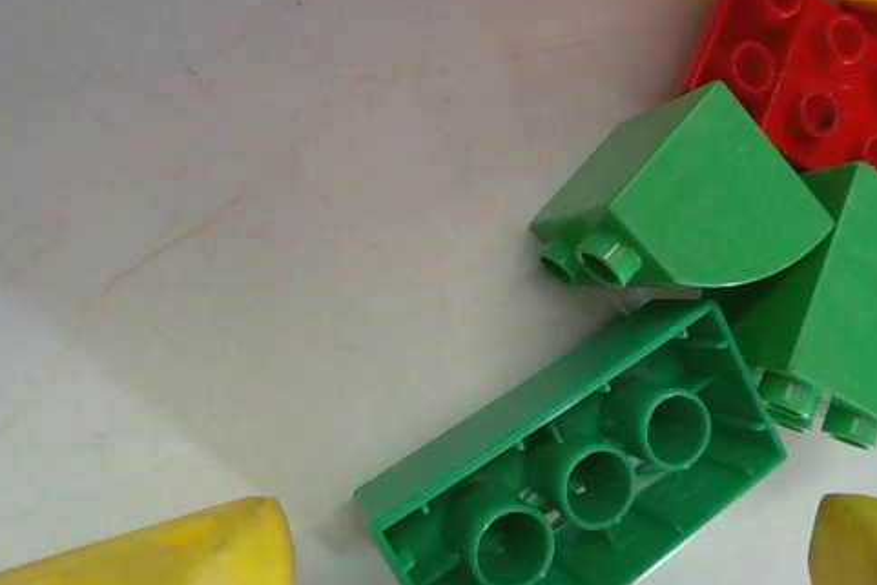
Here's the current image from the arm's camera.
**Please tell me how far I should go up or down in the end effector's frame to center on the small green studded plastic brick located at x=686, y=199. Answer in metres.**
0.035 meters up

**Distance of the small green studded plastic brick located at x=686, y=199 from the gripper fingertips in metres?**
0.051 meters

